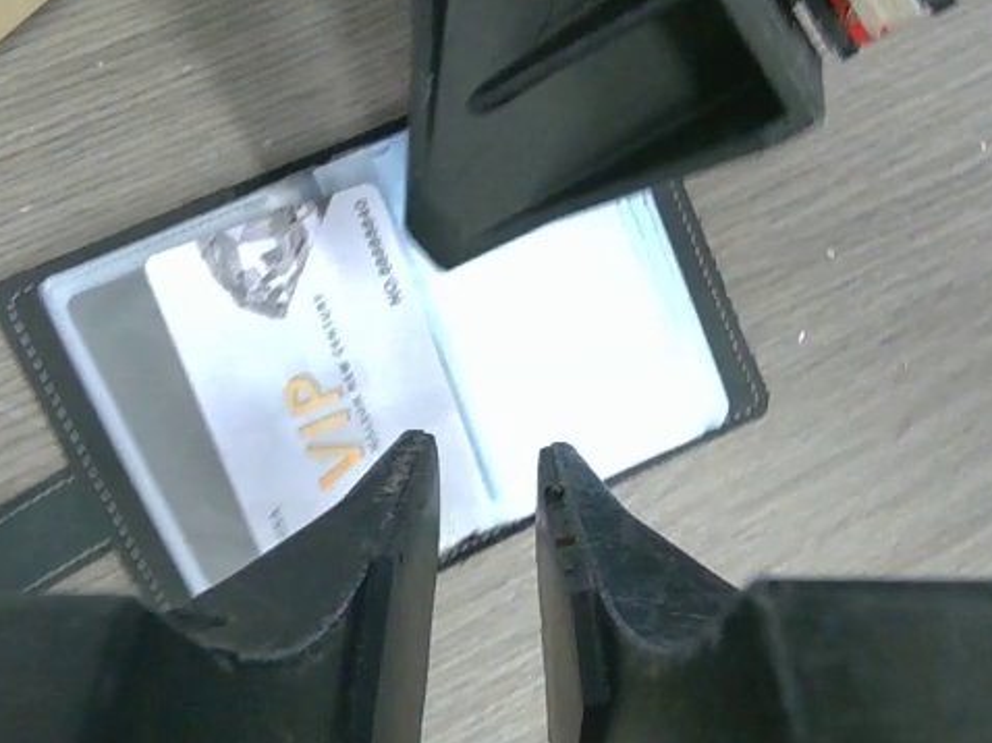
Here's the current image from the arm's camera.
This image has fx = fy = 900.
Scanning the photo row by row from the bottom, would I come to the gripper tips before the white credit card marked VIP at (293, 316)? Yes.
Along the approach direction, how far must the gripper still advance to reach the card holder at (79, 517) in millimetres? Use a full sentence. Along where the gripper points, the separation between its tips and the card holder at (79, 517) is 17mm.
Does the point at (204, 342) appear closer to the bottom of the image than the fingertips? No.
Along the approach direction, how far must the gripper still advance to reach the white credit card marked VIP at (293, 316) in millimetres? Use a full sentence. Along where the gripper points, the separation between its tips and the white credit card marked VIP at (293, 316) is 53mm.
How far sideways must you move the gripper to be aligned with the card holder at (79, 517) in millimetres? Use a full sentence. Measured left/right from the fingertips, the card holder at (79, 517) sits 91mm to the left.
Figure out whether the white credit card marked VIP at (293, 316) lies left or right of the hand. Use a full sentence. To center on the white credit card marked VIP at (293, 316), the arm must translate left.
